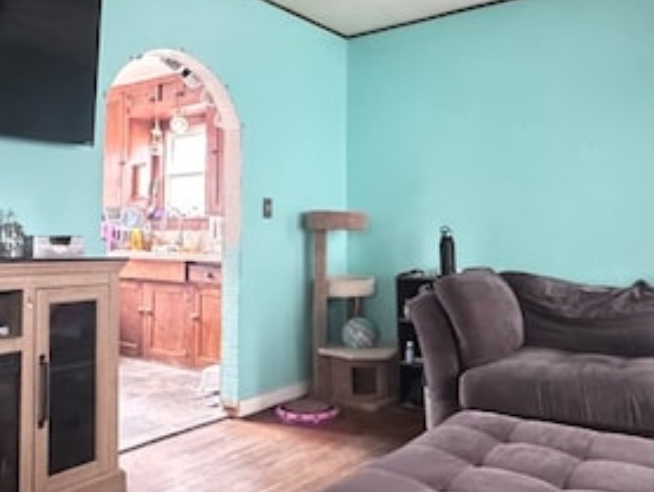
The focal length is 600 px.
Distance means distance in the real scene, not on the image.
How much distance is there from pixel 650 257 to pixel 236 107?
2536 millimetres

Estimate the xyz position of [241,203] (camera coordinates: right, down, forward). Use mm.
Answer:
(-536, -279, 3702)

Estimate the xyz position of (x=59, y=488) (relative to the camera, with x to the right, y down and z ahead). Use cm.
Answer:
(-100, 89, 232)

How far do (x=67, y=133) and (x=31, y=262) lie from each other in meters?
0.75

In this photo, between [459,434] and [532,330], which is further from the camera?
[532,330]

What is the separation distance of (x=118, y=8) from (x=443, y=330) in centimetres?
224

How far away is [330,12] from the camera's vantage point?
13.5 ft

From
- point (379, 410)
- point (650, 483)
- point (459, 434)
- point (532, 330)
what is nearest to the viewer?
point (650, 483)

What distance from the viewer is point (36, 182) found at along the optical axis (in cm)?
261

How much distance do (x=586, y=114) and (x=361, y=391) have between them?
2211 millimetres

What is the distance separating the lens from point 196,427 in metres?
3.49

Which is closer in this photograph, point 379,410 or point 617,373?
point 617,373

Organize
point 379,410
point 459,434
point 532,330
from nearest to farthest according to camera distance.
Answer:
1. point 459,434
2. point 532,330
3. point 379,410

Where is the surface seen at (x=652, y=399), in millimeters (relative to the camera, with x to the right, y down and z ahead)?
(1241, 570, 2396)

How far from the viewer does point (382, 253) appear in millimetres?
4442

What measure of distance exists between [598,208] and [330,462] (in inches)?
82.4

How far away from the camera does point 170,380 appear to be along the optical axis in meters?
4.57

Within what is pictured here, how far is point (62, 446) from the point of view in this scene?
2355mm

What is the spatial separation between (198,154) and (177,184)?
1.22 ft

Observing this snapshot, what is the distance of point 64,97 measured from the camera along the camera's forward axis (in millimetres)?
2614

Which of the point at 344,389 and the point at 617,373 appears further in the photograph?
the point at 344,389

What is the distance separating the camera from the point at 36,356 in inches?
87.1

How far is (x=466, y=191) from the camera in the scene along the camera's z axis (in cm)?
404
